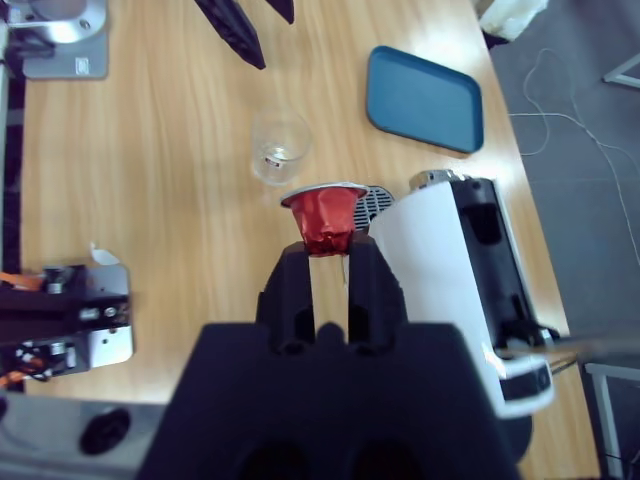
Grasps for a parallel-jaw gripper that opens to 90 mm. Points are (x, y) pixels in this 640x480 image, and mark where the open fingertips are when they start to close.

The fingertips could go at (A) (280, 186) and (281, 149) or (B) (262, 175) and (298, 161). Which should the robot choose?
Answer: A

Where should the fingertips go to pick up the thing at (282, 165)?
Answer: [[283, 156], [286, 180]]

